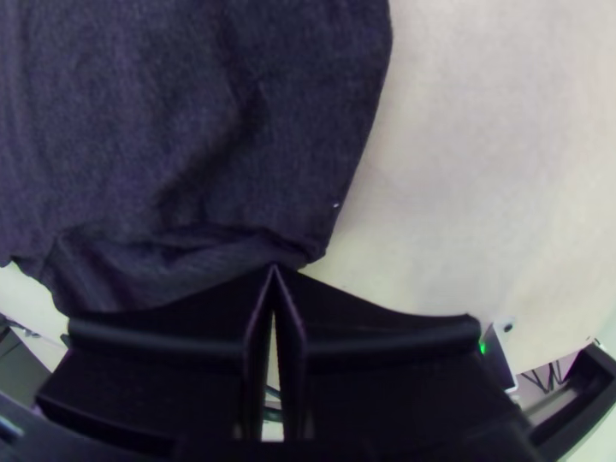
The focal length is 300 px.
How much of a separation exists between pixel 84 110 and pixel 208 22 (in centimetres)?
7.8

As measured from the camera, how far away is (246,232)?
0.128 metres

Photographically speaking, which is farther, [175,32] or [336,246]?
[336,246]

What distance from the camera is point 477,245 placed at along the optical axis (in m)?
0.136

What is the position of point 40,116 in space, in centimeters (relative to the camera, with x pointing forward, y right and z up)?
(10.1, -14.6, 5.8)

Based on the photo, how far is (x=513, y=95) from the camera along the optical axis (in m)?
0.094

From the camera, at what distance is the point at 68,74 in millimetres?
91

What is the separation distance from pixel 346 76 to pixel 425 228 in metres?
0.078

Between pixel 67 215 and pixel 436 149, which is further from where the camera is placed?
pixel 67 215

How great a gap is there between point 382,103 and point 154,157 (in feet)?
0.315

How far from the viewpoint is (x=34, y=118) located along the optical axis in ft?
0.333

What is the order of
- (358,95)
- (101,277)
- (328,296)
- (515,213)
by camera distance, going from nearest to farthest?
(328,296) → (358,95) → (515,213) → (101,277)

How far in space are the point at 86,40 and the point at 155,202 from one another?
87mm

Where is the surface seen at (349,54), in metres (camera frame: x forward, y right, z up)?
(0.087, 0.016, 0.060)

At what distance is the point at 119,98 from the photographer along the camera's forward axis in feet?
0.324

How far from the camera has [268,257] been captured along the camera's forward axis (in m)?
0.126

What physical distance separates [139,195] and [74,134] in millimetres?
52

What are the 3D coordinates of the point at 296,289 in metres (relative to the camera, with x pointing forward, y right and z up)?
(0.073, -0.003, -0.015)

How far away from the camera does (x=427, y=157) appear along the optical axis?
11.3cm

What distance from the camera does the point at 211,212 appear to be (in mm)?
126

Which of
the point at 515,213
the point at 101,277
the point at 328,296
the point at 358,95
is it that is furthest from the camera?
the point at 101,277

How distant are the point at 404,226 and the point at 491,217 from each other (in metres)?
0.048
